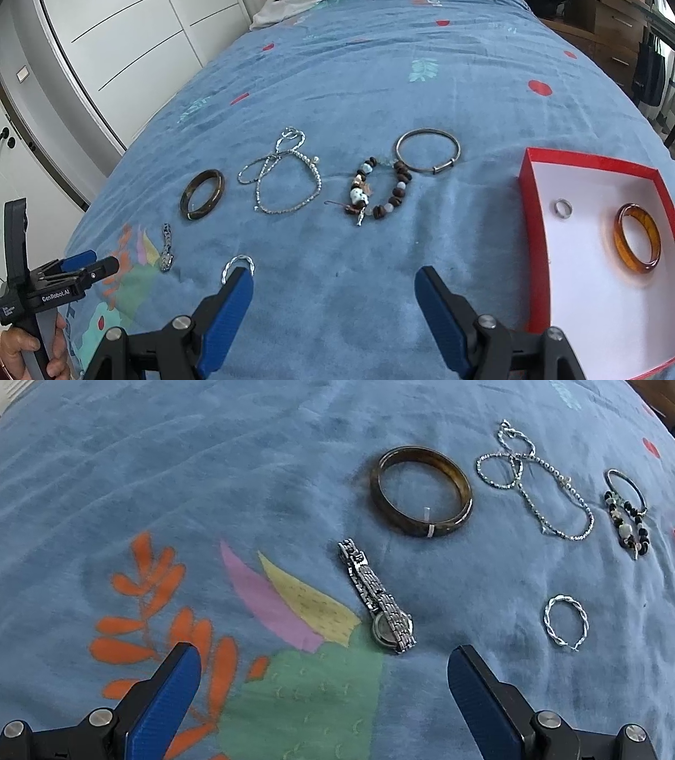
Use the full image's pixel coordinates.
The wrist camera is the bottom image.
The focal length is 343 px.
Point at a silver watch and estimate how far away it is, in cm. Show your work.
Location: (377, 596)
Edges: (360, 550), (402, 652)
Apparent size = sqrt((402 - 360)^2 + (652 - 550)^2) = 110 px
Actual size ≈ 6.5 cm
Depth = focal length * actual size / apparent size = 343 * 6.5 / 110 = 20.3 cm
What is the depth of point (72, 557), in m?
0.193
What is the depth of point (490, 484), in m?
0.243
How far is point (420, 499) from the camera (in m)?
0.229
